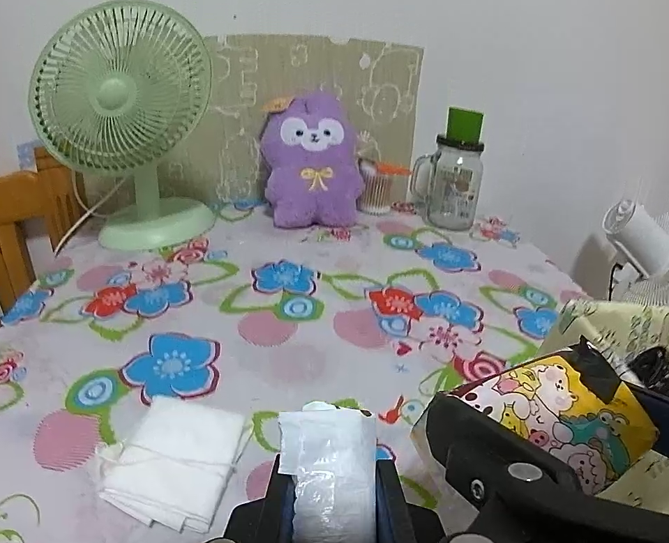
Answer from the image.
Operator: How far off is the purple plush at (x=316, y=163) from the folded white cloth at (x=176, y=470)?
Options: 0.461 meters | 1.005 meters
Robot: 0.461 meters
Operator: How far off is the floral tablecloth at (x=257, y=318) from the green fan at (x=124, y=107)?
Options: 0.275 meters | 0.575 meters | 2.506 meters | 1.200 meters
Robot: 0.275 meters
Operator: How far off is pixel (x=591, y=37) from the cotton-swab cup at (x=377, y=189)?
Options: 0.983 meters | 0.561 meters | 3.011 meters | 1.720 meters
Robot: 0.561 meters
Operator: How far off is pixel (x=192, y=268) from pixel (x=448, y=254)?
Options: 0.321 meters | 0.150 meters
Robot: 0.321 meters
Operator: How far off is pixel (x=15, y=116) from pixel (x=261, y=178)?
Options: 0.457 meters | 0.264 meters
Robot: 0.457 meters
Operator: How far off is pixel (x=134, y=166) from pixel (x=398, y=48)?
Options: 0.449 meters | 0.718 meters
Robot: 0.449 meters
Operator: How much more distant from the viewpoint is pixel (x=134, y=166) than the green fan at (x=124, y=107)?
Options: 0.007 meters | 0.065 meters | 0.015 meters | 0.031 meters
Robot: 0.065 meters
